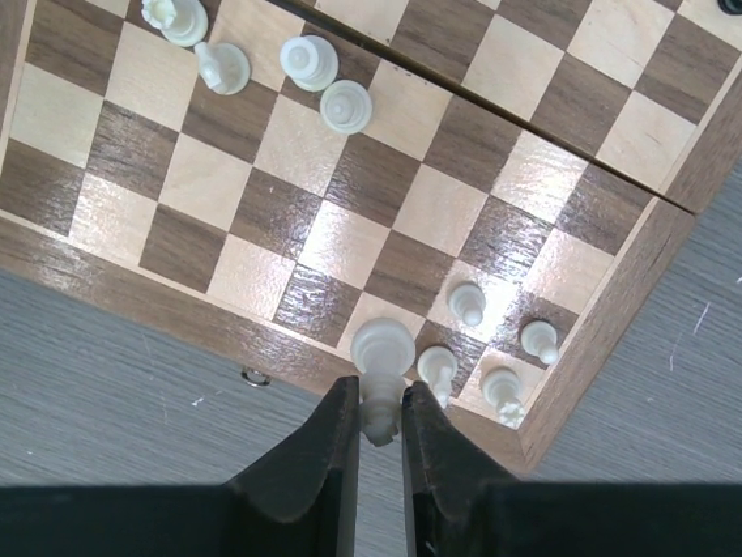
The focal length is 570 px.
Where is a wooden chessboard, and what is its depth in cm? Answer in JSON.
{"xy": [252, 229], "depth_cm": 23.5}
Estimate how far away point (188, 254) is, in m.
0.238
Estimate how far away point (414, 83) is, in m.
0.215
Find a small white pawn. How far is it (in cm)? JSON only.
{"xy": [537, 334], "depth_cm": 24.6}
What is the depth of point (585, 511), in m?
0.033
